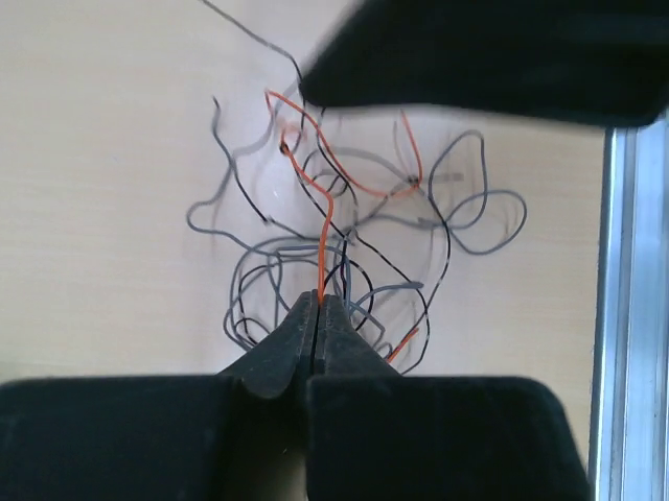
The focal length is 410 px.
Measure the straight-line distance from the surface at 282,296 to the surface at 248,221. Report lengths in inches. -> From the surface at 282,296 to the surface at 248,221 it is 2.1 in.
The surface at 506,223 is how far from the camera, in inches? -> The image puts the surface at 506,223 at a depth of 11.0 in.
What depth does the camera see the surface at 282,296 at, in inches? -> In this image, the depth of the surface at 282,296 is roughly 10.5 in.
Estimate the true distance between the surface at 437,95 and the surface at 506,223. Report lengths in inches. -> As the crow flies, the surface at 437,95 to the surface at 506,223 is 8.0 in.
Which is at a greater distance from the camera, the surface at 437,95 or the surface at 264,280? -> Comparing the surface at 437,95 with the surface at 264,280, the object at greater depth is the surface at 264,280.
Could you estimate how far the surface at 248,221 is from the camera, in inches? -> From where the picture was taken, the surface at 248,221 is about 10.6 in away.
